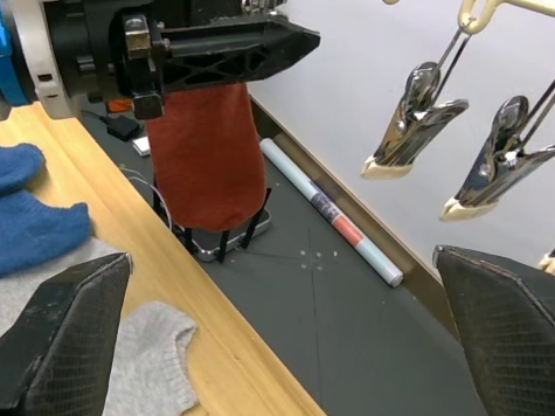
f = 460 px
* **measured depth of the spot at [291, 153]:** 56in.
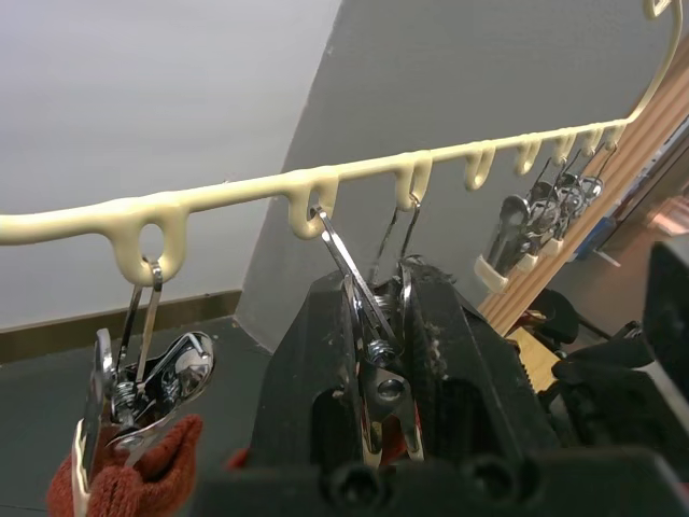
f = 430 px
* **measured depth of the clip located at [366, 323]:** 4in.
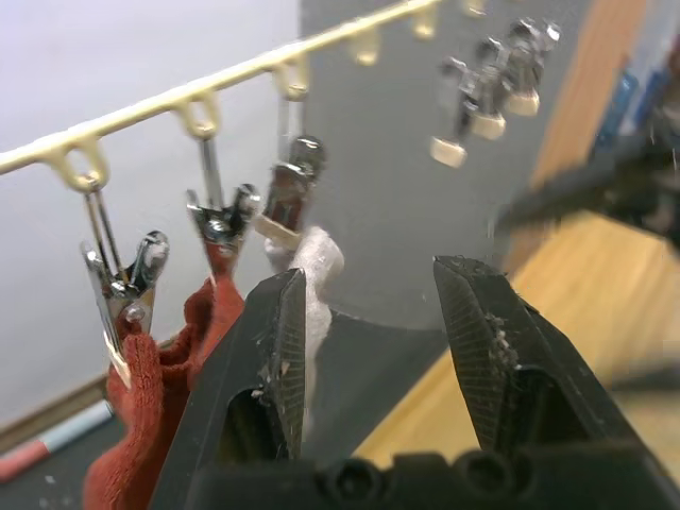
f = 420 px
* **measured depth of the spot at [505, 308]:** 3in.
